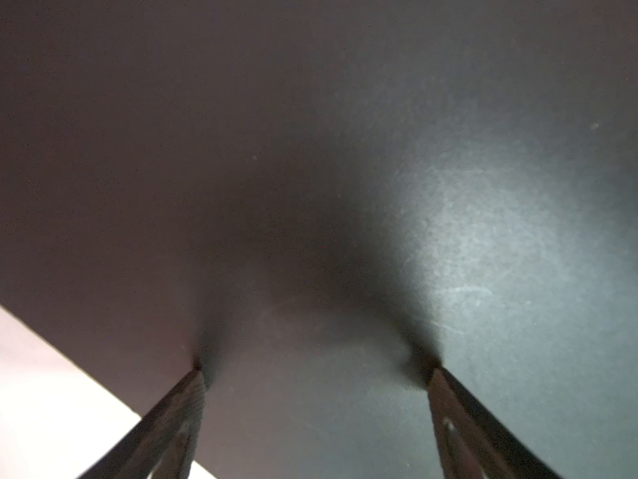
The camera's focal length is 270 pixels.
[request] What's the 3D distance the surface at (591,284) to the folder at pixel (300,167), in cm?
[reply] 9.1 cm.
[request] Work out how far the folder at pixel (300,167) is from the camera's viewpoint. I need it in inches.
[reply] 2.6 in.
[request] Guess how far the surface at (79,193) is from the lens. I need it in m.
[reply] 0.066 m.
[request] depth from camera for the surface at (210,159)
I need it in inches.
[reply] 2.5 in.
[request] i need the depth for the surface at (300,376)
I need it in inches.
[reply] 3.8 in.
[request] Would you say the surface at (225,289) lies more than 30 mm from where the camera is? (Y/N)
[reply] Y.
